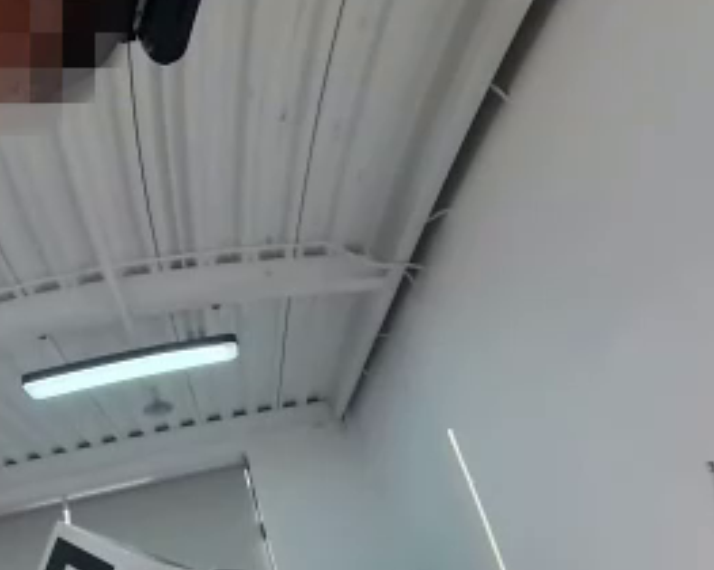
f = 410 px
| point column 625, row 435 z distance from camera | 1.2 metres. |
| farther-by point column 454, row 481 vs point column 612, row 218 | 0.9 metres. |
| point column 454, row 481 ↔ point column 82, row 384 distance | 2.2 metres. |
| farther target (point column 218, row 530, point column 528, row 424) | Point column 218, row 530. |
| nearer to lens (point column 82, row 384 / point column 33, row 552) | Point column 82, row 384. |
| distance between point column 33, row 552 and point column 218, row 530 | 1.7 metres. |
